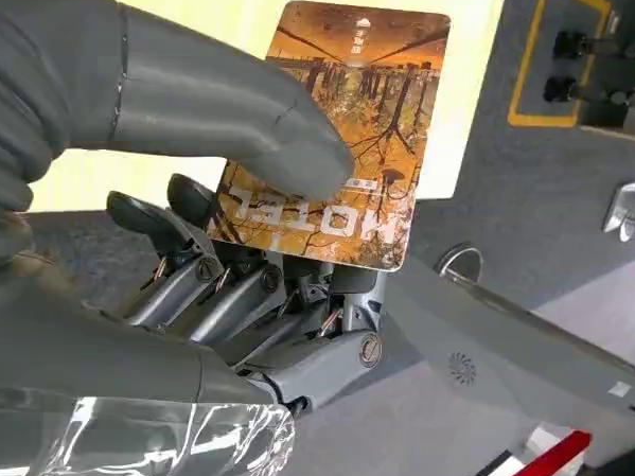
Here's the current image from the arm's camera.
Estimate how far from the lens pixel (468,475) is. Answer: The camera is separated from pixel (468,475) by 10.1ft.
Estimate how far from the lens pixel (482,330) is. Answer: The camera is separated from pixel (482,330) by 4.2ft.
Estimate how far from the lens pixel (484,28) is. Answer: The camera is separated from pixel (484,28) by 1.4ft.
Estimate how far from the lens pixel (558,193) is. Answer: The camera is separated from pixel (558,193) by 7.9ft.
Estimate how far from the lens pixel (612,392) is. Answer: The camera is separated from pixel (612,392) by 3.3ft.
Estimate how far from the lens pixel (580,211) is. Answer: The camera is separated from pixel (580,211) by 8.7ft.
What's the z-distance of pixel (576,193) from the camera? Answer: The picture puts pixel (576,193) at a depth of 8.3ft.
